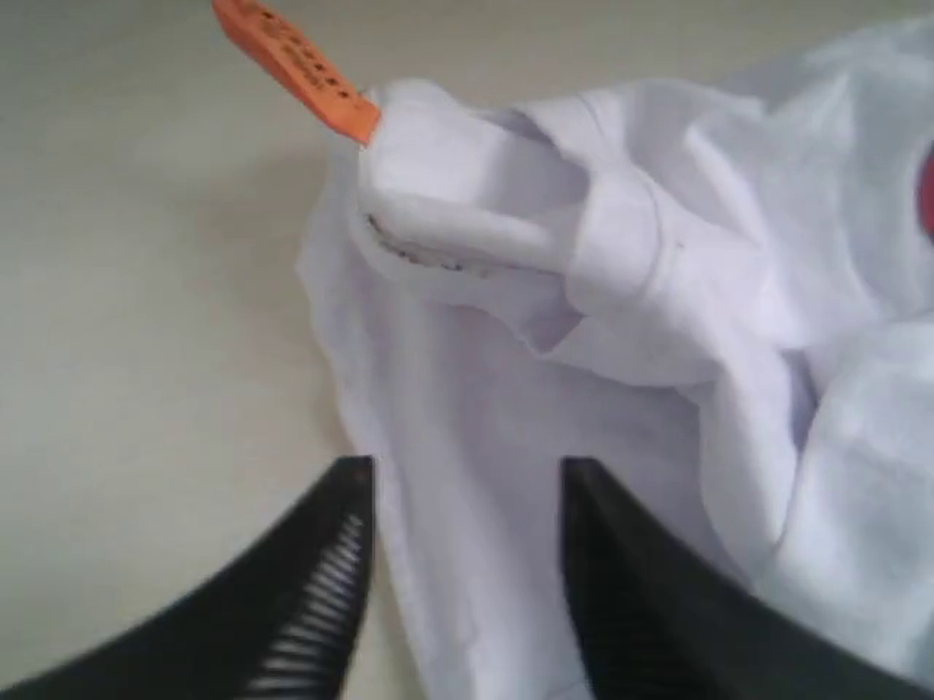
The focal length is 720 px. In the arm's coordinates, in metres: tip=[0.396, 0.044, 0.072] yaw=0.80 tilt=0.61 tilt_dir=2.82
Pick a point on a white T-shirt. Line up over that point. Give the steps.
White T-shirt: pixel (533, 341)
Spot straight below the gripper: (575, 482)
Offset right in the image ≈ -0.010 m
Offset up in the image ≈ 0.045 m
Image right, in the arm's axes = (cos(yaw), sin(yaw)) = (cos(0.80), sin(0.80)) = (0.697, 0.717)
Image up, in the arm's axes = (-sin(yaw), cos(yaw)) = (-0.717, 0.697)
Move = offset right × image right + offset up × image up = -0.010 × (0.697, 0.717) + 0.045 × (-0.717, 0.697) = (-0.039, 0.024) m
Target = tip + move = (0.396, 0.044) + (-0.039, 0.024) = (0.357, 0.068) m
Length of the move = √((-0.039)² + 0.024²) = 0.046 m
Lined up already (within 0.02 m)? 0.046 ≥ 0.02, so no
